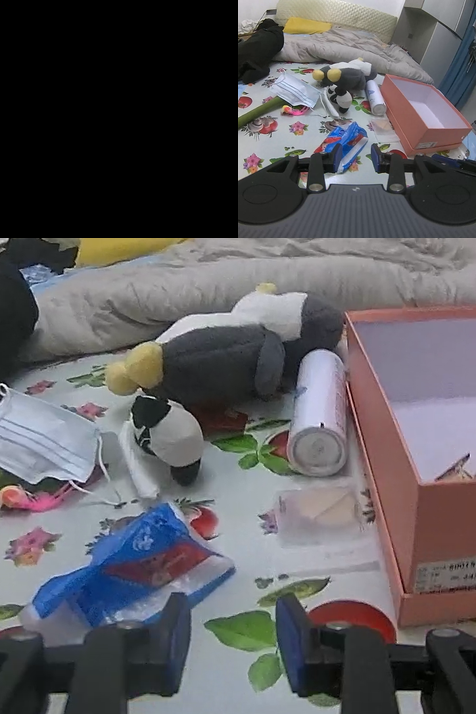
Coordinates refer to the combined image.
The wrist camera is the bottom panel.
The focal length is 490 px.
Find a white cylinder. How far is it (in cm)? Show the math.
Pixel: (319, 410)
Edges: (293, 413), (347, 413)
Size in pixels = 347 - 293 = 54 px
Physical size ≈ 5.5 cm
Depth = focal length · physical size / size in pixels = 490 · 5.5 / 54 = 49.9 cm
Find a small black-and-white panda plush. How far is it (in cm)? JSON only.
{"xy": [171, 437], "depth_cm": 46.0}
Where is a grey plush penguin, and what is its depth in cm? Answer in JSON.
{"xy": [231, 351], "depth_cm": 53.2}
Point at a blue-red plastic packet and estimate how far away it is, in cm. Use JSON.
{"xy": [138, 568], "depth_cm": 34.3}
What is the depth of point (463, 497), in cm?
25.1
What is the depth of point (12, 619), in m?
0.375
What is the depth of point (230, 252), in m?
1.055
